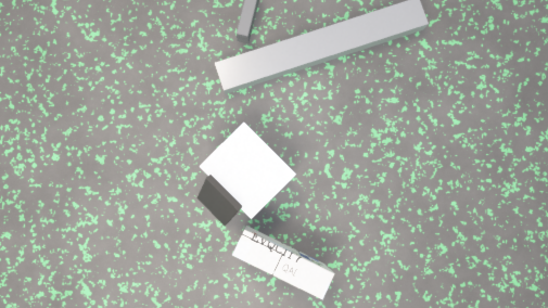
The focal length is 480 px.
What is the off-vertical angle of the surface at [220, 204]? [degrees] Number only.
19
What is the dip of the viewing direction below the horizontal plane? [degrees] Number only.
84
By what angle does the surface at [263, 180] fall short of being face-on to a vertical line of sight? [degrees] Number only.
0
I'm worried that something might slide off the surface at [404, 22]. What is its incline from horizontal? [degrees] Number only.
0
